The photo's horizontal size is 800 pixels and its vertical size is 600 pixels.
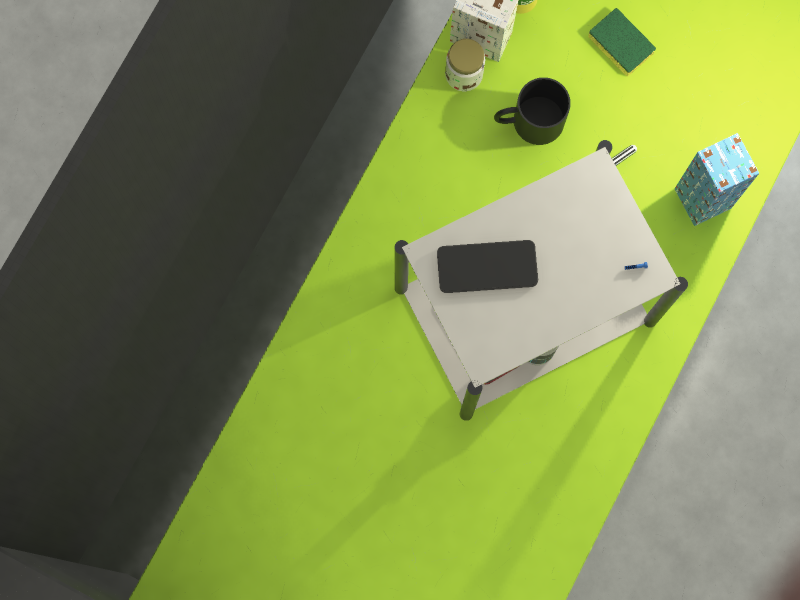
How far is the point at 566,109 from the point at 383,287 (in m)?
0.42

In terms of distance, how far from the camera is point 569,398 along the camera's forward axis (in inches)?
106.60

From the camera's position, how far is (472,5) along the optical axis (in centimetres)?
267.2

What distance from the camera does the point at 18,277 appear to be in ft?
7.14

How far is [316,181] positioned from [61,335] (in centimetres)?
121.0

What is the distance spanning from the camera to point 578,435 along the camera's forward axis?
8.844ft

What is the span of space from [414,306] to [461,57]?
414 millimetres

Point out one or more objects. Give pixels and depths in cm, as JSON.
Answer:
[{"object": "jar", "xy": [465, 65], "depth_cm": 271.7}, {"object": "mug", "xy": [539, 111], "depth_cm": 279.8}]

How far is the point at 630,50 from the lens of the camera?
9.177 ft

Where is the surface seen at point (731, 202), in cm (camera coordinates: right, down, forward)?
(53.9, -15.9, 270.7)

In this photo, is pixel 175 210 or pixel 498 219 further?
pixel 175 210

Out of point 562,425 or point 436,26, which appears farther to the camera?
point 436,26

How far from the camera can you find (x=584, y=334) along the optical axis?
2.72 metres

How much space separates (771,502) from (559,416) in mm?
976

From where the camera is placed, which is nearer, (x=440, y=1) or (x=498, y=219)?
(x=498, y=219)

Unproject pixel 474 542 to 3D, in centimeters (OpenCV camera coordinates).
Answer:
(11.9, 38.8, 266.2)

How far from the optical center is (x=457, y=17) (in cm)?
270.4

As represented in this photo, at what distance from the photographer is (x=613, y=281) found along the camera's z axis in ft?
8.01
